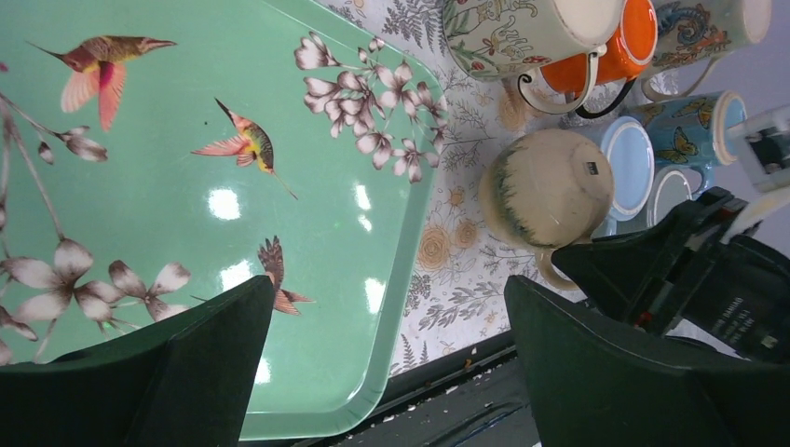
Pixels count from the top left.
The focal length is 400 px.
Which way should the cream mug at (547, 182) slide to reach the farther side edge of the photo, right or left?
(a) right
(b) left
b
To look directly at the cream mug, should a person sharing the camera's viewpoint turn left or right?
(a) left
(b) right
b
